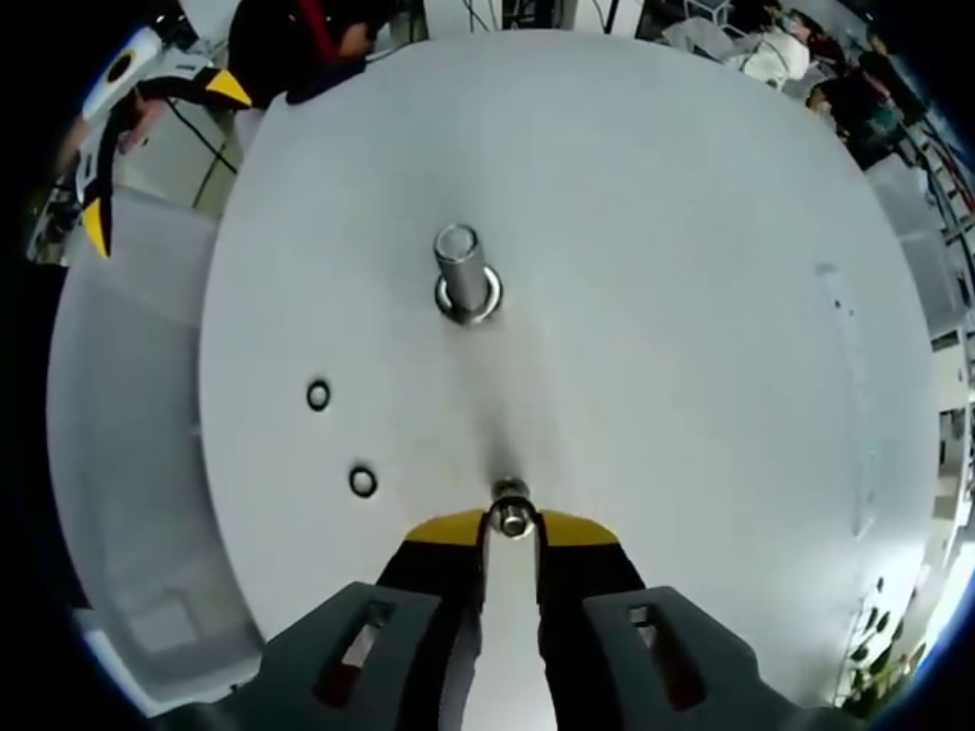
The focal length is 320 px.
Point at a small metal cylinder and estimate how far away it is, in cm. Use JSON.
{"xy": [459, 252], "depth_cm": 11.6}
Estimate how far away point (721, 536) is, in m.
0.153
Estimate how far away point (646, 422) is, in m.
0.167
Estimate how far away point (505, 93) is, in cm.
21.8
